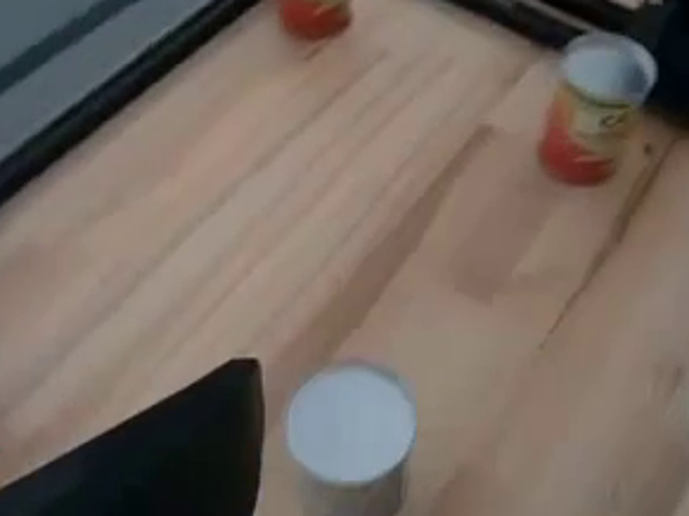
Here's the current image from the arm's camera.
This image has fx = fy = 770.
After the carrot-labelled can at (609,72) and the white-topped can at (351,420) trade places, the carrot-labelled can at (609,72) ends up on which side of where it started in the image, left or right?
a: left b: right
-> a
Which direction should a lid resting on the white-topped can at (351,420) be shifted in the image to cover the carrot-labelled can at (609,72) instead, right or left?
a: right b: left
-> a
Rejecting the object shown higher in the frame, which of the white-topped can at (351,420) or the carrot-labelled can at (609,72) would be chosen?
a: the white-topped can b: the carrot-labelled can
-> a
